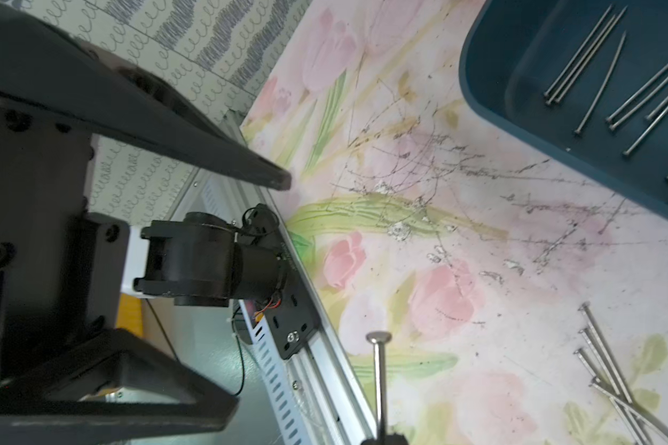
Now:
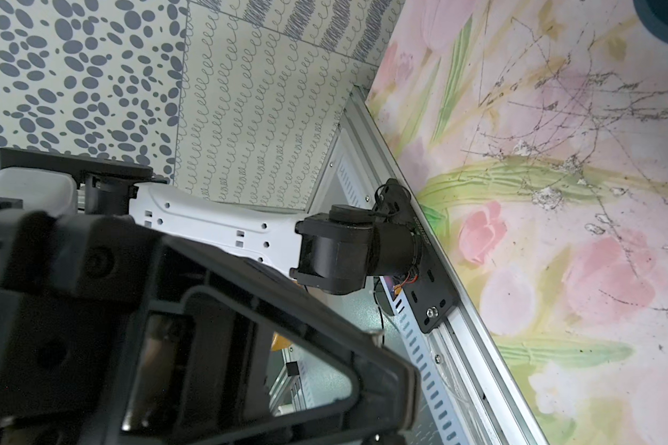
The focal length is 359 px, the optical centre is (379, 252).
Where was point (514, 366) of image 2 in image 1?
[366, 383]
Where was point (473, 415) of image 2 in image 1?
[326, 439]
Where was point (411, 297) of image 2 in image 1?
[272, 323]
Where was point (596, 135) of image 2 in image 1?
[436, 183]
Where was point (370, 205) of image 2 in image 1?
[237, 226]
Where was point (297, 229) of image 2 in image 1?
[143, 234]
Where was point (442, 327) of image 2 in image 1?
[302, 352]
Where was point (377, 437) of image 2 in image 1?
moved
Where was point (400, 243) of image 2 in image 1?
[265, 266]
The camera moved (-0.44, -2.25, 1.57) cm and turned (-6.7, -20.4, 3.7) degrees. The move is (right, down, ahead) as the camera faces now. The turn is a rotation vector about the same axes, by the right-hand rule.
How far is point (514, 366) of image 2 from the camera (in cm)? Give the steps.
Same point in image 1: (366, 383)
Lens distortion: small, but non-square pixels can throw off triangulation
Estimated depth ≈ 33.8 cm
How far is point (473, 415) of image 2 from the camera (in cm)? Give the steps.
Same point in image 1: (326, 439)
Lens distortion: small, but non-square pixels can throw off triangulation
Estimated depth ≈ 37.5 cm
